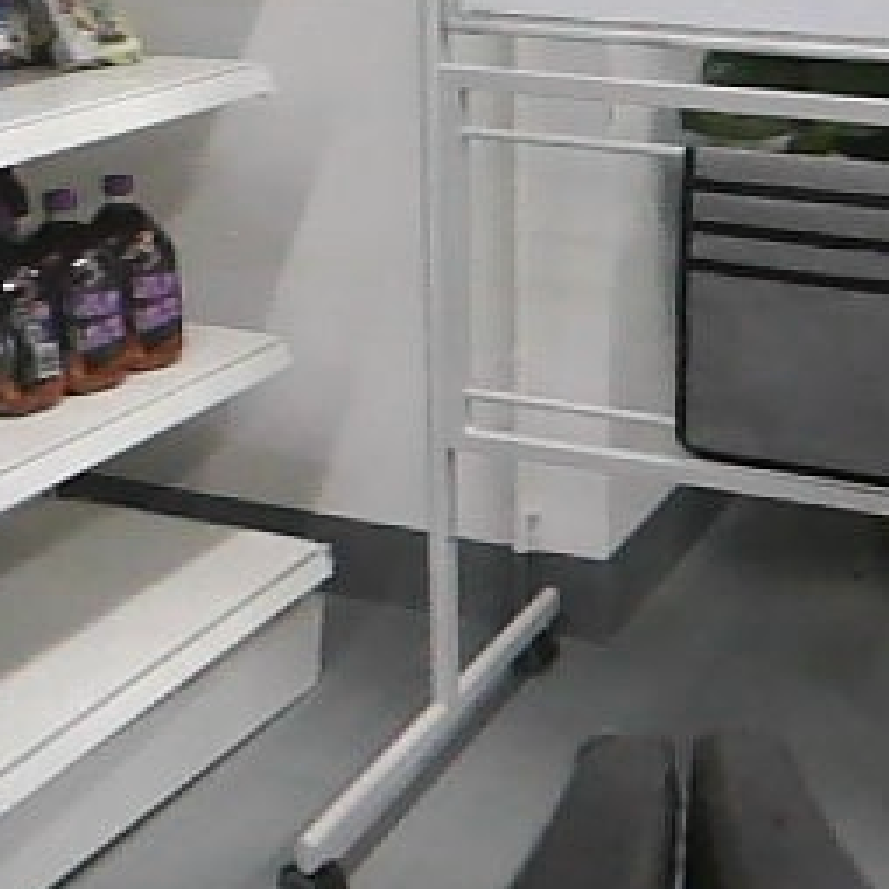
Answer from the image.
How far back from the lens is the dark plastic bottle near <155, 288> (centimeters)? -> 176.9 centimetres
